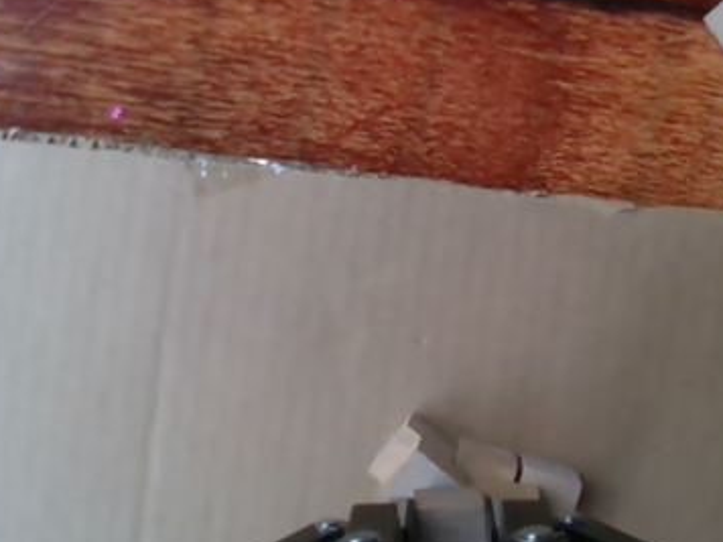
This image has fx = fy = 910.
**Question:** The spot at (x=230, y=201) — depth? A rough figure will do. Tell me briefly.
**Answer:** 32 centimeters.

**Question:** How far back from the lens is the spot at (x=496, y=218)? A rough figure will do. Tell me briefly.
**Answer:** Approximately 31 centimeters.

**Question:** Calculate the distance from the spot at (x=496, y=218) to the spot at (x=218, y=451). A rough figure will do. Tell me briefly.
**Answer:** I get 13 centimeters.

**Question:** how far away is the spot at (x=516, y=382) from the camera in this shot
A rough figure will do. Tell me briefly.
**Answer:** I'd say 31 centimeters.

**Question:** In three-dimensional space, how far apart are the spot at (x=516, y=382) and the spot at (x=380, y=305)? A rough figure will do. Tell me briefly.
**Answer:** That's roughly 5 centimeters.

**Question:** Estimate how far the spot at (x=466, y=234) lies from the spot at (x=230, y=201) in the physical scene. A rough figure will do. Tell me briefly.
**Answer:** About 8 centimeters.

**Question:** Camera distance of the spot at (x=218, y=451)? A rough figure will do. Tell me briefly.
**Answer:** Approximately 32 centimeters.

